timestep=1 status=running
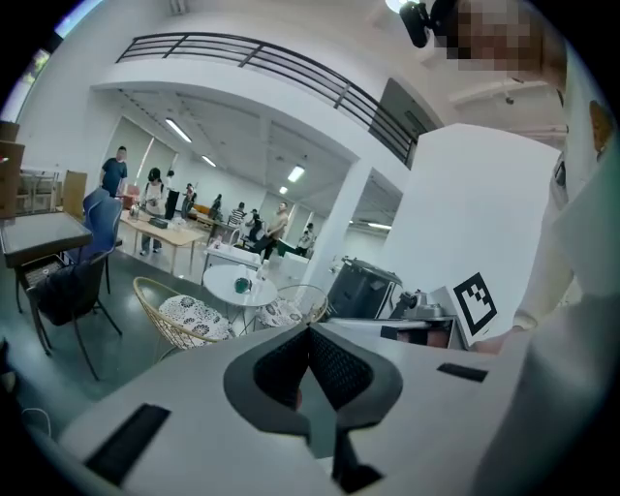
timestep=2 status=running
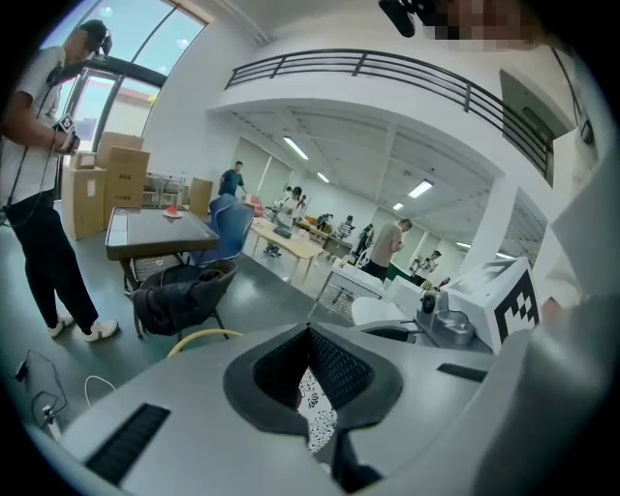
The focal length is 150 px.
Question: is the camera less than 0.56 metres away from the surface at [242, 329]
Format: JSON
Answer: {"result": false}

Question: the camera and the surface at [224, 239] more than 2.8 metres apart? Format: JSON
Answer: {"result": false}

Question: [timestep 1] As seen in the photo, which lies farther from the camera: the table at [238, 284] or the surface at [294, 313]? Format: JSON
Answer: {"result": "surface at [294, 313]"}

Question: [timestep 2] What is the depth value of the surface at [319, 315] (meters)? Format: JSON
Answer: {"result_m": 1.51}

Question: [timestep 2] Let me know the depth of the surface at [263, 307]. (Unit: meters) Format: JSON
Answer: {"result_m": 1.36}

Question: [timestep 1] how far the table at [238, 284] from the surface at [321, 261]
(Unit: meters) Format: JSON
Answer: {"result_m": 1.27}

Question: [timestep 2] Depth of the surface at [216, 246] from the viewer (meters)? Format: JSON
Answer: {"result_m": 0.85}

